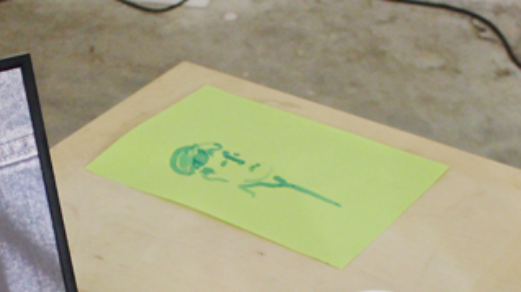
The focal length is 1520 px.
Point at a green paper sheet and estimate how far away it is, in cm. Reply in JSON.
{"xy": [271, 172], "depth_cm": 142.1}
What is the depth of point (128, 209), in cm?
138.4
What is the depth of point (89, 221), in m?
1.372
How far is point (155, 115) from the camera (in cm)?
150.7
